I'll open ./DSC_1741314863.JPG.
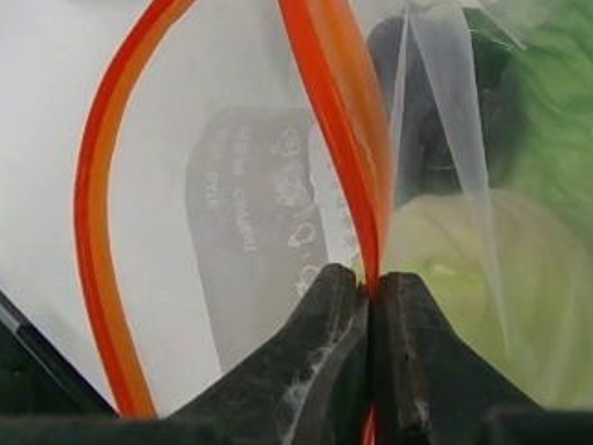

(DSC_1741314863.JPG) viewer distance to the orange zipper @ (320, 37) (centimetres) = 14.6
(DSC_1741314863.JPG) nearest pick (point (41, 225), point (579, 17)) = point (579, 17)
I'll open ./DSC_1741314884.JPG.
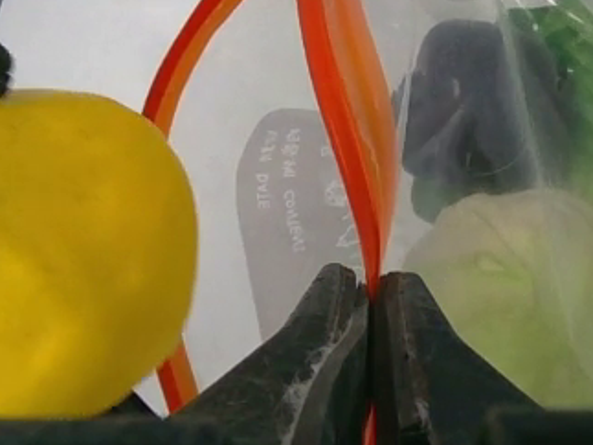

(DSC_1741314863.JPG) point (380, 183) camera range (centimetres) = 13.6
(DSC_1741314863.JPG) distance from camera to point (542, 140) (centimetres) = 27.9
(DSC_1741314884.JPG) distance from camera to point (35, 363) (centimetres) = 14.9
